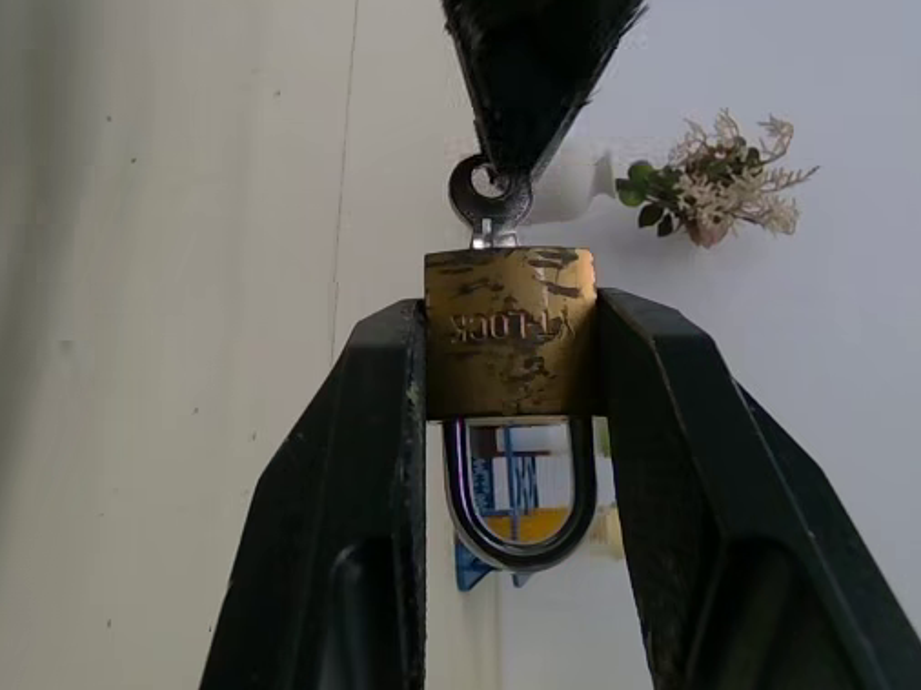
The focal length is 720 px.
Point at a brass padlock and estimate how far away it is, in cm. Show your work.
Location: (510, 308)
Endpoints: (509, 248), (513, 415)
Span in pixels = √((513 - 509)² + (415 - 248)²) = 167 px
Actual span ≈ 2.3 cm
Distance = focal length · actual span / span in pixels = 720 · 2.3 / 167 = 9.9 cm
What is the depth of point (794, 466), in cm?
6.5
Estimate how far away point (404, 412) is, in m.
0.072
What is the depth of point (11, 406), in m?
0.147
